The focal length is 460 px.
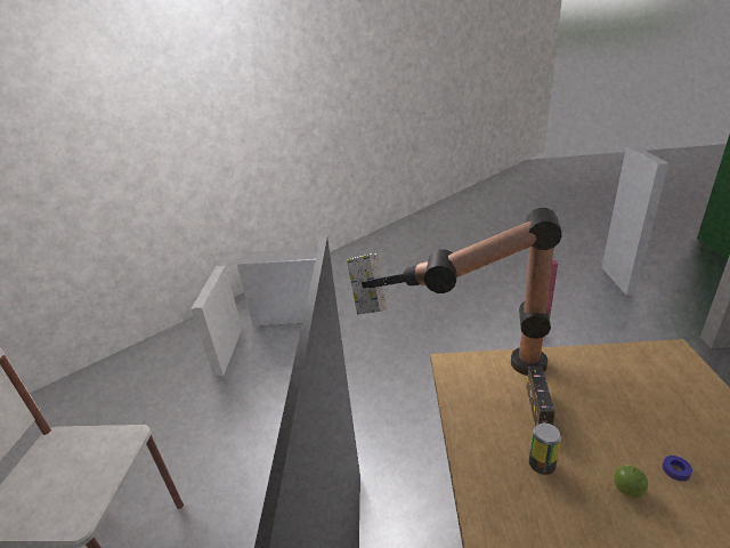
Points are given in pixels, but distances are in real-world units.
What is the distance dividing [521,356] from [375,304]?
1.648 ft

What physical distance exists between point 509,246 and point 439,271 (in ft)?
0.671

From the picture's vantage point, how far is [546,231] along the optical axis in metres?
1.218

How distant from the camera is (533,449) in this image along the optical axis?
1.149 m

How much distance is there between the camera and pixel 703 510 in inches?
41.47

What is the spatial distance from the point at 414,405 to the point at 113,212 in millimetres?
1968

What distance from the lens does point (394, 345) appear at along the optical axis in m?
2.687

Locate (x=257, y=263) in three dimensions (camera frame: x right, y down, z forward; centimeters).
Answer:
(-64.5, -6.5, 273.3)

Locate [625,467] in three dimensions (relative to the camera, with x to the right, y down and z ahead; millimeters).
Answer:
(625, 464, 1095)

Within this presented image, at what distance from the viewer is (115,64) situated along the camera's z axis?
2357 mm

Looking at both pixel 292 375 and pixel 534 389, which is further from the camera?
pixel 534 389

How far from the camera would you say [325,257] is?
1.313m

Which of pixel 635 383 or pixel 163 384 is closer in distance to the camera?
pixel 635 383

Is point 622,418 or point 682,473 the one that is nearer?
point 682,473

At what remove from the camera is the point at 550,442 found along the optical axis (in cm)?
110.4

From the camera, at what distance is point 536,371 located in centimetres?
136.0

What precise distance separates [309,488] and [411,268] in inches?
26.03
